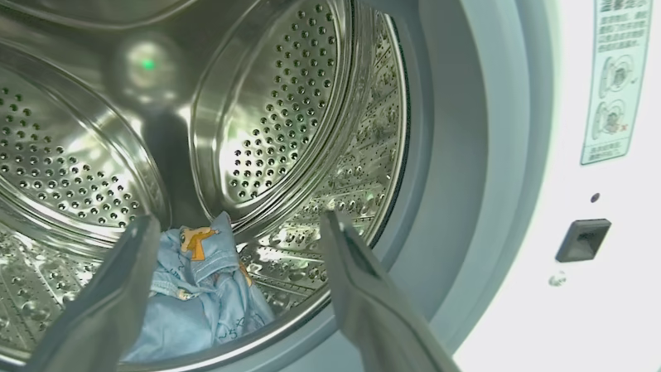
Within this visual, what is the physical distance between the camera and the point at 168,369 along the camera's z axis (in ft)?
0.841

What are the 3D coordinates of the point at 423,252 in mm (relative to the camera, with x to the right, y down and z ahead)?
(42, 31, 204)

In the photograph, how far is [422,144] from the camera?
7.49 inches

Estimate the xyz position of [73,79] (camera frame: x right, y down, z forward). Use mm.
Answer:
(-263, -108, 369)

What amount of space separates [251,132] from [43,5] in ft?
0.818

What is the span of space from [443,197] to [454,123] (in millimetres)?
36

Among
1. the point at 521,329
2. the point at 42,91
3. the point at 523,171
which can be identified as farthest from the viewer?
the point at 42,91

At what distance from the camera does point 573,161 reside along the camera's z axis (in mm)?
178

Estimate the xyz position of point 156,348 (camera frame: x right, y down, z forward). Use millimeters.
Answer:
(-115, 109, 261)

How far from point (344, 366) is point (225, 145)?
29.7 cm

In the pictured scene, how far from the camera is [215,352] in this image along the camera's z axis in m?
0.270

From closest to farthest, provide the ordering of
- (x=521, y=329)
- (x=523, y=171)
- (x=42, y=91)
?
(x=523, y=171), (x=521, y=329), (x=42, y=91)

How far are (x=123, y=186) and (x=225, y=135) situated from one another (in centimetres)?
13.0

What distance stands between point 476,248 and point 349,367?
0.104 m

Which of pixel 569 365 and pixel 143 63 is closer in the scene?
pixel 569 365

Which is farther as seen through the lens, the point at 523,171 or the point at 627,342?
the point at 627,342

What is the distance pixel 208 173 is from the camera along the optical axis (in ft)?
1.505

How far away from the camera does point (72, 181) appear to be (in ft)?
1.304

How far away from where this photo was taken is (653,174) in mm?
195

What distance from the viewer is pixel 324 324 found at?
260 millimetres

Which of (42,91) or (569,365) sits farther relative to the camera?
(42,91)

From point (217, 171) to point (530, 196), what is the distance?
35.2 cm

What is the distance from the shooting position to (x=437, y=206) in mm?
192
